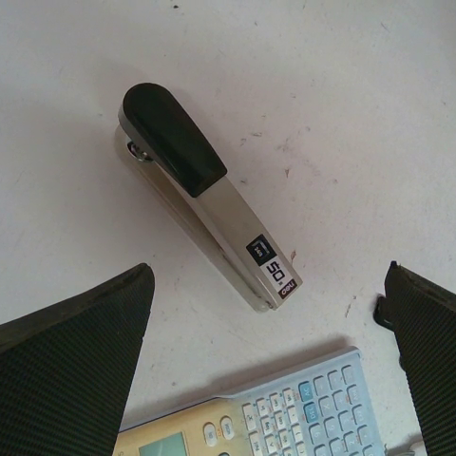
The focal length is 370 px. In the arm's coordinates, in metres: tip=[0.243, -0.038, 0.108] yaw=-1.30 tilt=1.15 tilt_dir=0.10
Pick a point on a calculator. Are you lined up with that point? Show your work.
Calculator: pixel (282, 418)
Spot straight below the gripper: (216, 290)
Error right in the picture: about 0.040 m
Error up in the picture: about -0.076 m
Picture right, in the arm's axes = (cos(yaw), sin(yaw)) = (cos(-1.30), sin(-1.30)) = (0.267, -0.964)
Picture up, in the arm's axes = (-sin(yaw), cos(yaw)) = (0.964, 0.267)
Move = error right * picture right + error up * picture up = 0.040 * (0.267, -0.964) + (-0.076) * (0.964, 0.267) = (-0.063, -0.059) m
Target = tip + move = (0.243, -0.038) + (-0.063, -0.059) = (0.180, -0.097) m
Length of the move = sqrt((-0.063)^2 + (-0.059)^2) = 0.086 m
Lined up (within 0.02 m)? 0.086 >= 0.02, so no
